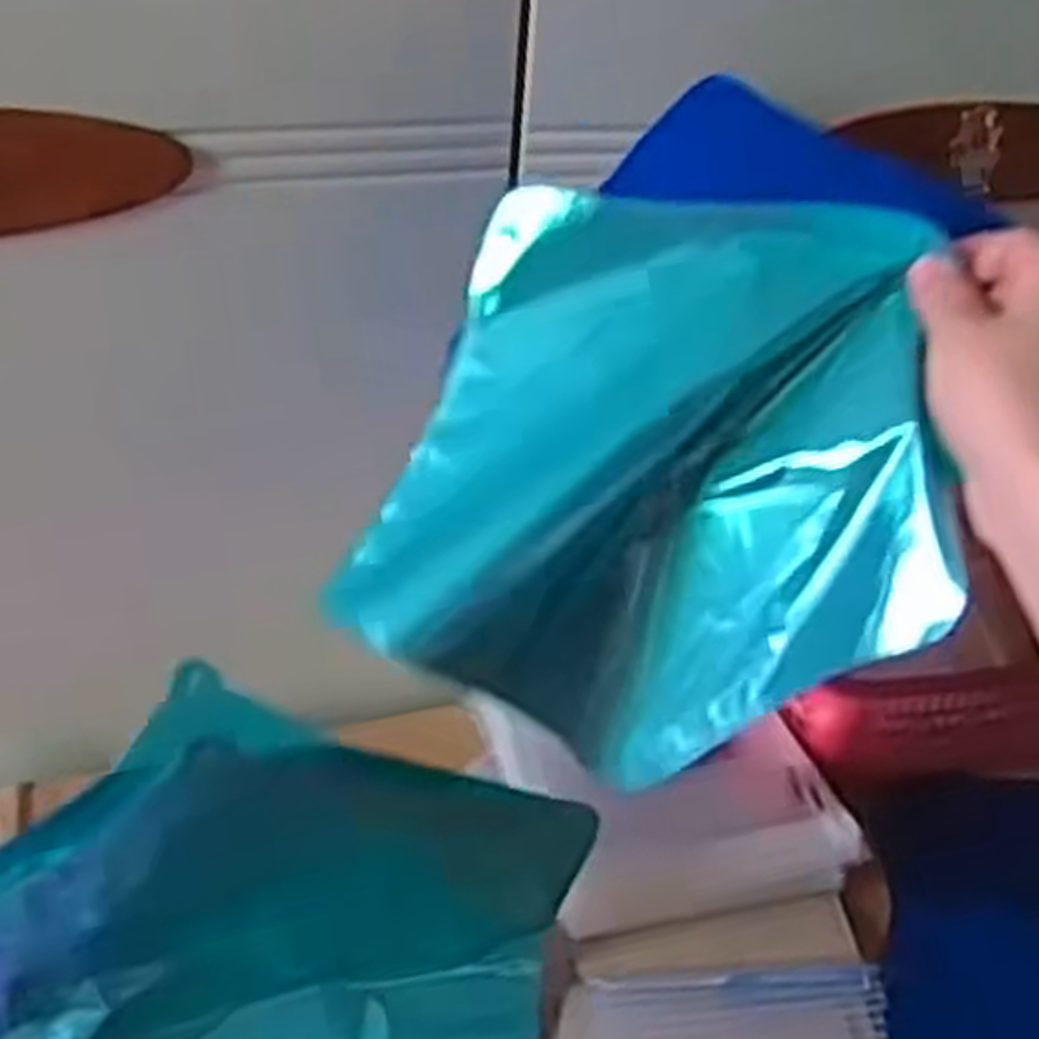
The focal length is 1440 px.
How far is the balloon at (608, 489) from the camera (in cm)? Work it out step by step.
Endpoints: (325, 595), (970, 595)
Actual size ≈ 22.4 cm
Size in the image = 970 - 325 = 645 px
Distance from the camera = focal length · actual size / size in the image = 1440 · 22.4 / 645 = 50.0 cm
